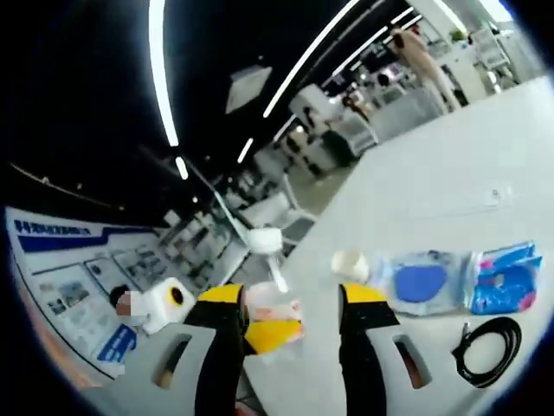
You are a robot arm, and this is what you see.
The depth of the blue disc at (421, 282) is 0.236 meters.
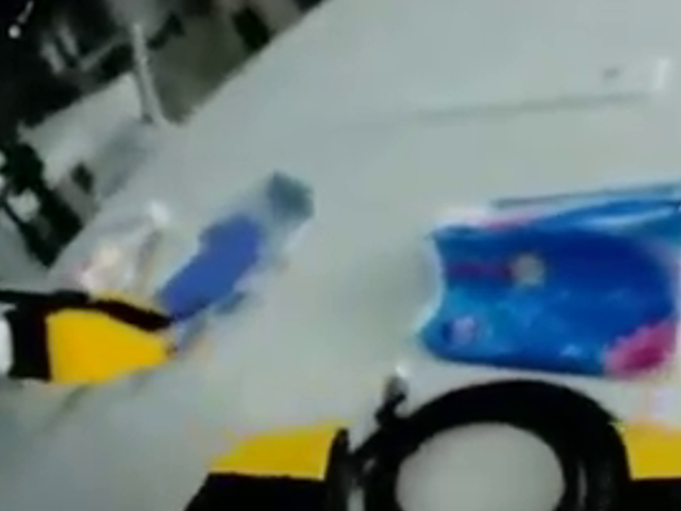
The depth of the power strip at (548, 89) is 0.377 meters.
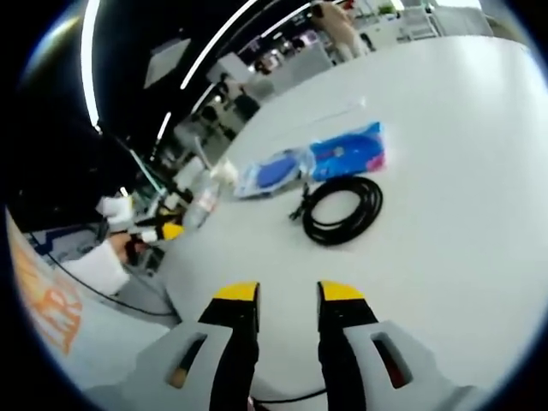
The depth of the blue packet at (351, 151) is 0.271 meters.
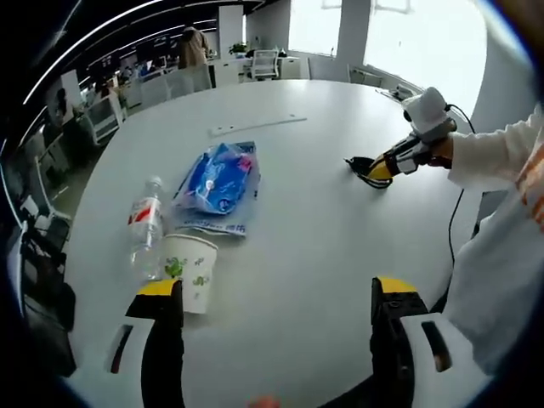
The depth of the bag at (212, 184) is 0.275 meters.
